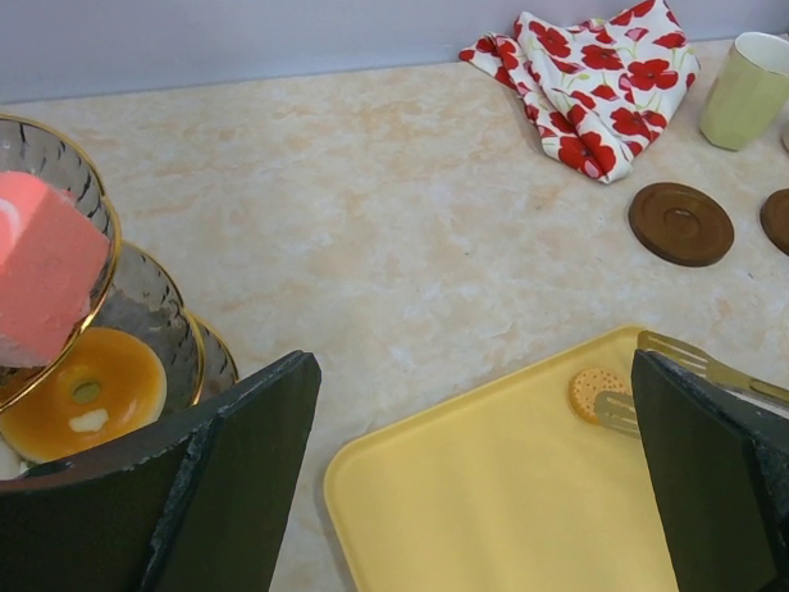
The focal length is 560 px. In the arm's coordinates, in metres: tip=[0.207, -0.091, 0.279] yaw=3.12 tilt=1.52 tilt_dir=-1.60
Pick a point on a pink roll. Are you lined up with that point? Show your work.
Pink roll: at (13, 249)
Where the gripper would land if it went straight down: (426, 569)
Error right in the picture ≈ -0.143 m
Error up in the picture ≈ 0.040 m
Picture right, in the arm's axes = (cos(yaw), sin(yaw)) = (cos(3.12), sin(3.12)) = (-1.000, 0.022)
Picture up, in the arm's axes = (-sin(yaw), cos(yaw)) = (-0.022, -1.000)
Move = error right * picture right + error up * picture up = -0.143 * (-1.000, 0.022) + 0.040 * (-0.022, -1.000) = (0.142, -0.043) m
Goal = tip + move = (0.207, -0.091) + (0.142, -0.043) = (0.349, -0.134) m
Length of the move = sqrt(0.142^2 + (-0.043)^2) = 0.148 m
Lined up (within 0.02 m)? 0.148 >= 0.02, so no
